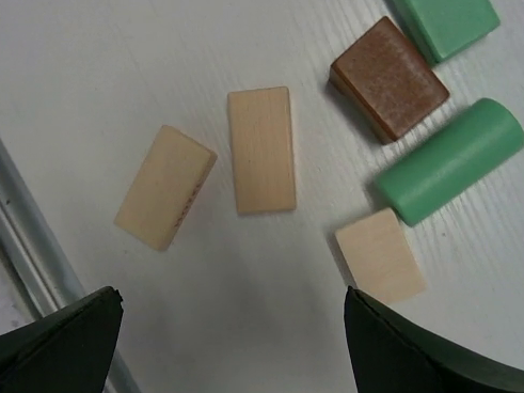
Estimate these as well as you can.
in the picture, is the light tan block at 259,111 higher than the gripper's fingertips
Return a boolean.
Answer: True.
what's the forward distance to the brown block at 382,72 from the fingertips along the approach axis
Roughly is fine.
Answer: 9 centimetres.
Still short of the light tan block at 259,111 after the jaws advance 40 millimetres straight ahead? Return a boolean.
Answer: True
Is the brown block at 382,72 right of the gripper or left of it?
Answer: Right.
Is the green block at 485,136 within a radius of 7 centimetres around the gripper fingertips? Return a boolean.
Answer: False
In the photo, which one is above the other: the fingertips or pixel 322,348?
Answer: The fingertips.
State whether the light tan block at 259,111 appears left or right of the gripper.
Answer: Right.
